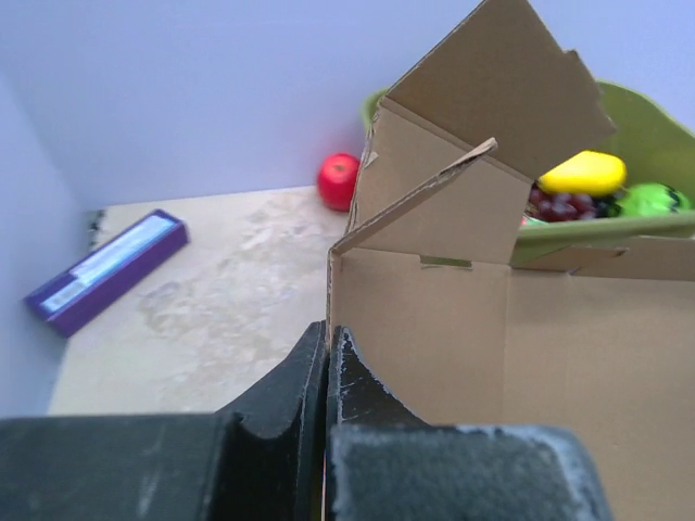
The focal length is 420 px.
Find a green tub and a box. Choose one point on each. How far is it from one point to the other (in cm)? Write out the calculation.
Green tub: at (655, 145), depth ≈ 52.9 cm
Box: at (71, 299), depth ≈ 45.7 cm
Offset in the image plane ≈ 71.5 cm
Depth offset = 52.9 - 45.7 = 7.2 cm
Total distance = √(offset in the image plane² + depth offset²) = √(71.5² + 7.2²) = 71.9 cm
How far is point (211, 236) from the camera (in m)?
0.582
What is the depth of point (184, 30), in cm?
47.4
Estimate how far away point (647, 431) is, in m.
0.281
